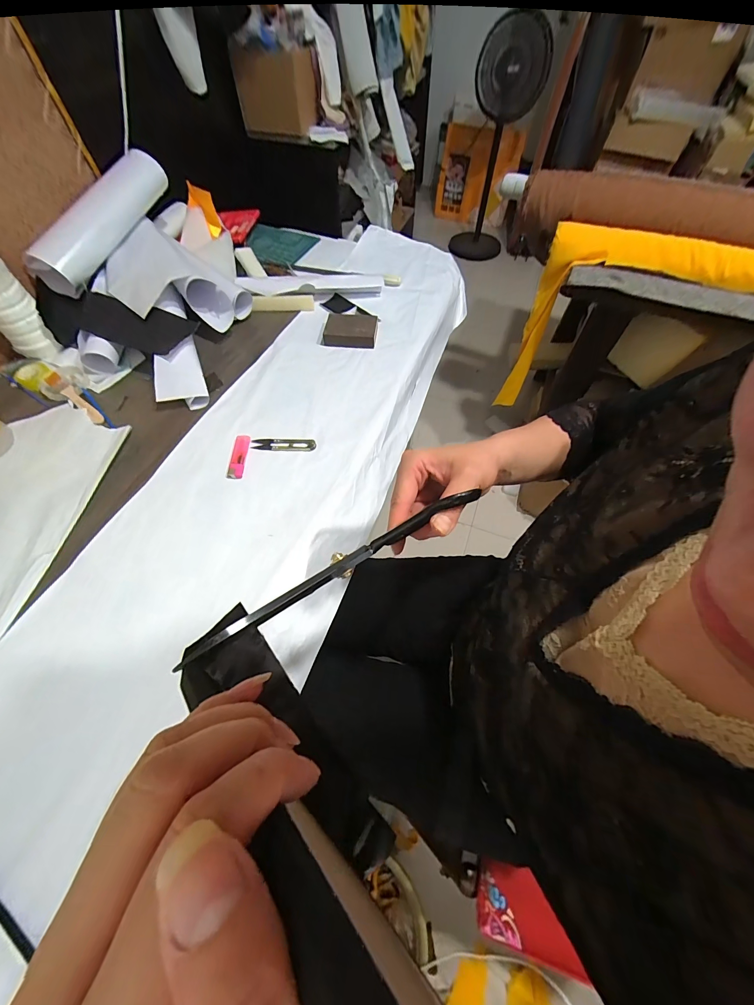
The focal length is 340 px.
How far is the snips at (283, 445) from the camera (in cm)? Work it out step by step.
Edge pixels: (250, 444), (316, 446)
Real span ≈ 10.4 cm
Span in the image = √((316 - 250)² + (446 - 444)²) = 66 px
Depth = focal length · real span / span in the image = 340 · 10.4 / 66 = 53.6 cm
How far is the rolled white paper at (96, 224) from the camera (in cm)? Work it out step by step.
Edge pixels: (151, 156), (45, 284)
Real span ≈ 32.1 cm
Span in the image = √((151 - 45)² + (284 - 156)²) = 166 px
Depth = focal length · real span / span in the image = 340 · 32.1 / 166 = 65.7 cm
